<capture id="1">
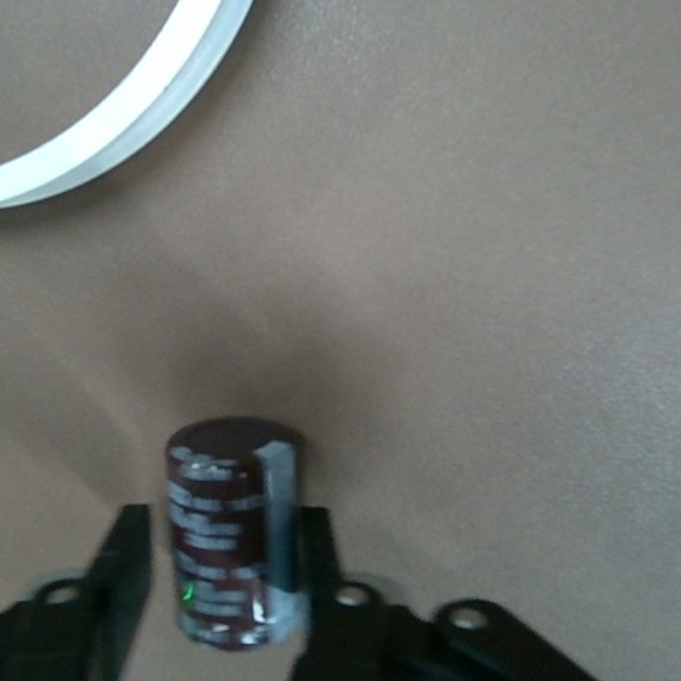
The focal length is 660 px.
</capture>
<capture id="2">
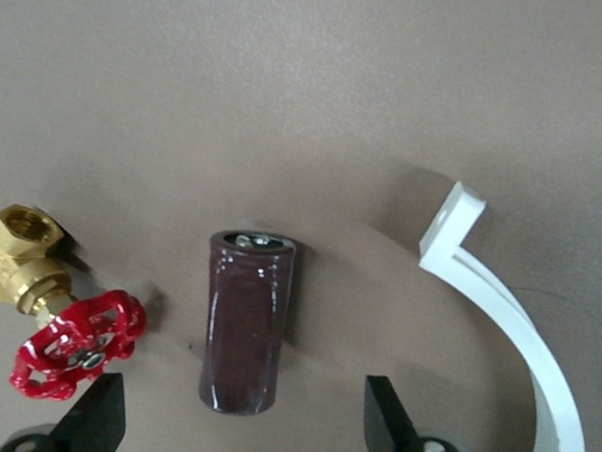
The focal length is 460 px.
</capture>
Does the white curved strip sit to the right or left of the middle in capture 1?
left

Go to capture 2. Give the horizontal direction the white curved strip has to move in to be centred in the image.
left

